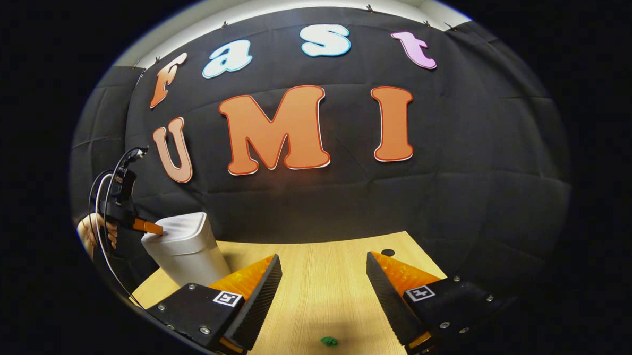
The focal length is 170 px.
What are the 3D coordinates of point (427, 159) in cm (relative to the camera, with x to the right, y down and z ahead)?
(44.8, -8.3, 57.4)

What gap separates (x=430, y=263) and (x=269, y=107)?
0.79 meters

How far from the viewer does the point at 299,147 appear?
53.5 centimetres

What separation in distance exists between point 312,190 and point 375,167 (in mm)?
239

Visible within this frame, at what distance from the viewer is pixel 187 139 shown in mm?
499

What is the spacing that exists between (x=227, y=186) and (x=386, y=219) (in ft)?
2.09

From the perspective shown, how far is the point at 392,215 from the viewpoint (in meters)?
0.62

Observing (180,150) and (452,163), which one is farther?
(452,163)

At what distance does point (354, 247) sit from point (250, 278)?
22.52 inches

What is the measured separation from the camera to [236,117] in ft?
1.61

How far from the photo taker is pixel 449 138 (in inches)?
21.86

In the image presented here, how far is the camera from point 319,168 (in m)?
0.56

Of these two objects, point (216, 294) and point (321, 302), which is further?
point (321, 302)

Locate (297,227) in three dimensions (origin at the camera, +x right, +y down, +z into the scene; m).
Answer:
(-0.071, 0.213, 0.615)

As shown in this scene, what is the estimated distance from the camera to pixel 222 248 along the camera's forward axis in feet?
1.89

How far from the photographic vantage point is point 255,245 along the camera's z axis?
2.012 ft

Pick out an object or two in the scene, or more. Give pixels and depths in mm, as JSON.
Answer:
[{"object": "wooden desktop", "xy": [322, 283], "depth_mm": 404}]
